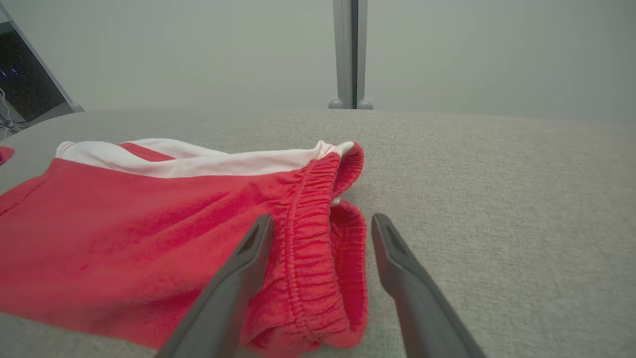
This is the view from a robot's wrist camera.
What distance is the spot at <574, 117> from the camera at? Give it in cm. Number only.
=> 50.1
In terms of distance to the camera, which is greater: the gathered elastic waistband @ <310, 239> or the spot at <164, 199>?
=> spot at <164, 199>
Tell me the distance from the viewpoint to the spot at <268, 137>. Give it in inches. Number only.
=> 10.2
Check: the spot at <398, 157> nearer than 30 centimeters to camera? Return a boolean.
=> true
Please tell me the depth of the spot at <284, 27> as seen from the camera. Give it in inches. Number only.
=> 21.2
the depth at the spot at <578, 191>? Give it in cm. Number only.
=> 16.7
